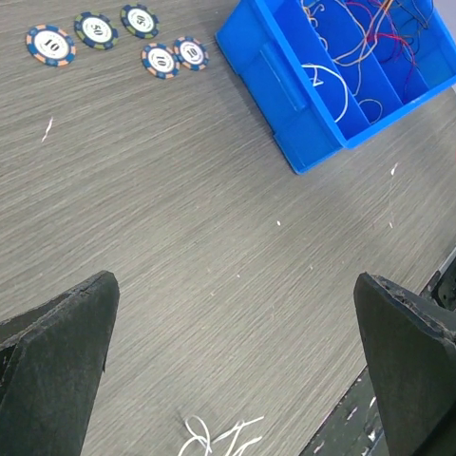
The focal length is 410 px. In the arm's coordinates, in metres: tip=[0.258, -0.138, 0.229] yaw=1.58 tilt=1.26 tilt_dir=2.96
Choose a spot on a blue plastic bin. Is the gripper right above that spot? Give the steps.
Blue plastic bin: at (268, 38)
Spot straight below the gripper: (106, 329)
Offset right in the picture ≈ 0.112 m
Offset up in the picture ≈ 0.288 m
Picture right, in the arm's axes = (cos(yaw), sin(yaw)) = (cos(1.58), sin(1.58)) = (-0.009, 1.000)
Picture up, in the arm's axes = (-sin(yaw), cos(yaw)) = (-1.000, -0.009)
Move = offset right × picture right + offset up × picture up = 0.112 × (-0.009, 1.000) + 0.288 × (-1.000, -0.009) = (-0.289, 0.109) m
New position = tip + move = (0.258, -0.138) + (-0.289, 0.109) = (-0.031, -0.029) m
Length of the move = √((-0.289)² + 0.109²) = 0.309 m
Lined up (within 0.02 m)? 0.309 ≥ 0.02, so no
